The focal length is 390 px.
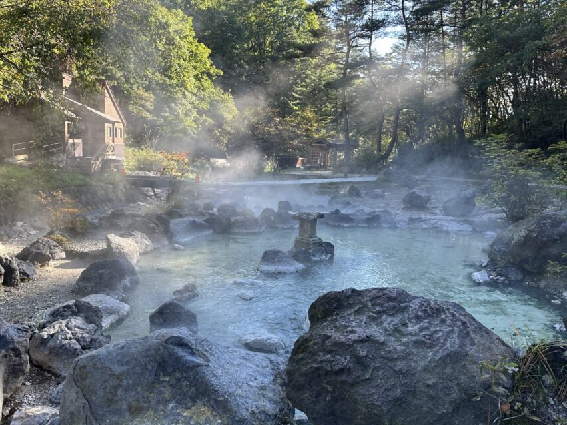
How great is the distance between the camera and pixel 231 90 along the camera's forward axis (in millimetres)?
39342

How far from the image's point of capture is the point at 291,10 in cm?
4168

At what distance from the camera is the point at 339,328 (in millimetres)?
3341

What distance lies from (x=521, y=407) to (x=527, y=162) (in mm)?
13211

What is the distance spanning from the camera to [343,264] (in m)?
11.3

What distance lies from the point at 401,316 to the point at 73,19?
11410mm

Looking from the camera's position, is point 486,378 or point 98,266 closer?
point 486,378

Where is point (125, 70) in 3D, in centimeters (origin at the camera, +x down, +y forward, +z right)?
(-505, 1366, -563)

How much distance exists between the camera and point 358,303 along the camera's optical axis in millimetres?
3675

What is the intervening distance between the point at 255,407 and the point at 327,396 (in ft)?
2.12

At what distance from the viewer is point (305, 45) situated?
108ft

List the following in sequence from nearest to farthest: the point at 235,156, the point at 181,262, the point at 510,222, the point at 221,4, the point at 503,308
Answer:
the point at 503,308 → the point at 181,262 → the point at 510,222 → the point at 235,156 → the point at 221,4

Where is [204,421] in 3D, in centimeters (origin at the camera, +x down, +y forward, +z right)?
(160, 300, -61)

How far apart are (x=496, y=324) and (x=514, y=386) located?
17.2 ft

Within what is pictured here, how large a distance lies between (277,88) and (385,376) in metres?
37.2

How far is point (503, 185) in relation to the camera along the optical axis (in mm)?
13558

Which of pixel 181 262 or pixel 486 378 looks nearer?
pixel 486 378

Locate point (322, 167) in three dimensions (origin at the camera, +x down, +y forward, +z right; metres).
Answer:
(-4.36, 38.02, 3.72)

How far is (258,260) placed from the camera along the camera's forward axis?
37.3ft

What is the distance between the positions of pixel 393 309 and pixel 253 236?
444 inches

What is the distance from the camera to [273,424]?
315 centimetres

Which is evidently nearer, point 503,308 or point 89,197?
point 503,308

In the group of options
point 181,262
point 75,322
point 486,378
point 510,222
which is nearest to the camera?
point 486,378
